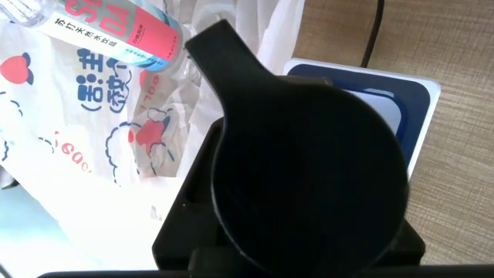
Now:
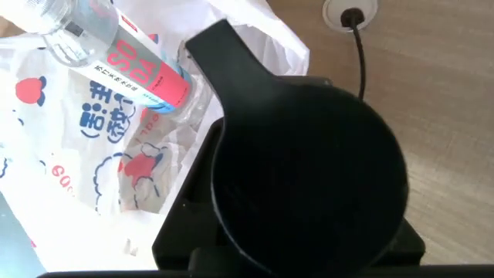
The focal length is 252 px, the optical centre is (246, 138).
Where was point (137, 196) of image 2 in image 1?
[154, 163]
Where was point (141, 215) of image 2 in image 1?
[160, 181]
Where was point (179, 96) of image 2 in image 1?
[169, 48]
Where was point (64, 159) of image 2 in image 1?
[71, 136]
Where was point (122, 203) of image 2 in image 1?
[140, 172]
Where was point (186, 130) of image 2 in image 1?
[188, 86]
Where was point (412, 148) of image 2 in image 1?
[454, 55]
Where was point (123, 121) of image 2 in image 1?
[121, 89]
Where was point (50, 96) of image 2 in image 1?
[38, 72]
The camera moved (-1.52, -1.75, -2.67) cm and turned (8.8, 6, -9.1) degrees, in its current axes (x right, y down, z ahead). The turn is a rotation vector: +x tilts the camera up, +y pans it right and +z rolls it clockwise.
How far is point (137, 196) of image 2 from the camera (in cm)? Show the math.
Same point in image 1: (154, 163)
Lens distortion: small
Corrected for the turn = (154, 163) rotated by (-8.8, -6, 9.1) degrees = (114, 187)
Shift in x = 114 - 137 = -23 px
Pixels from centre = 114 - 246 = -132 px
Depth = (focal length * move right - pixels from centre * move ahead) / shift = (252 * (-1.52) - (-132) * (-2.67)) / (-23) = (-383.04 - 352.44) / (-23) = -735.48 / (-23) = 32.0 cm
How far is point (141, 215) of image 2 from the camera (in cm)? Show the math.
Same point in image 1: (160, 181)
Lens distortion: small
Corrected for the turn = (160, 181) rotated by (-8.8, -6, 9.1) degrees = (116, 207)
Shift in x = 116 - 141 = -25 px
Pixels from centre = 116 - 246 = -130 px
Depth = (focal length * move right - pixels from centre * move ahead) / shift = (252 * (-1.52) - (-130) * (-2.67)) / (-25) = (-383.04 - 347.1) / (-25) = -730.14 / (-25) = 29.2 cm
